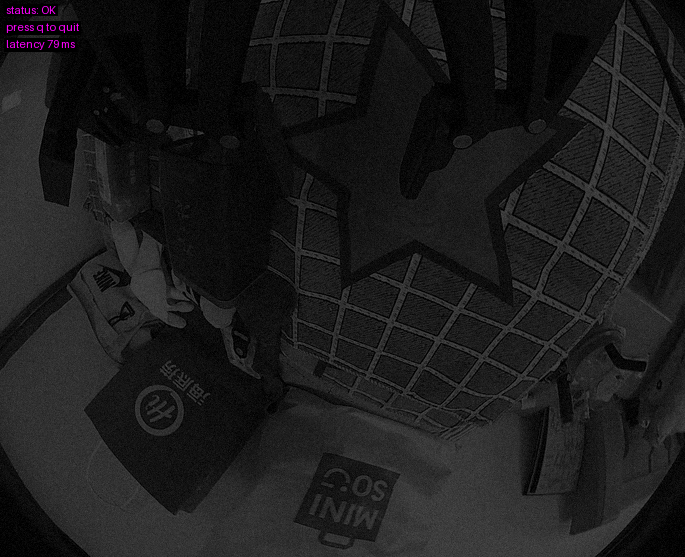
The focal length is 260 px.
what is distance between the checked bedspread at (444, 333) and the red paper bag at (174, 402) 0.373 m
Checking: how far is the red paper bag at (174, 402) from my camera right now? 0.283 m
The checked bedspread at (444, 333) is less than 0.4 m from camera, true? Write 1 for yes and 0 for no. 1
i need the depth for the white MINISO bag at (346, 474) 0.197 m
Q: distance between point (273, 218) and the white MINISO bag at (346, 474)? 0.254 m
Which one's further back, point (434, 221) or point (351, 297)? Point (351, 297)
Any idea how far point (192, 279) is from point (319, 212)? 0.122 m
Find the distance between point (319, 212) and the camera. 0.184 m
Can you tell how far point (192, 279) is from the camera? 0.194 m
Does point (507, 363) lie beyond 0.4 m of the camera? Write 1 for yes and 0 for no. 0
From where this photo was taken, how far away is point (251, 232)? 0.185 m
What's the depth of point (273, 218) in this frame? 0.204 m
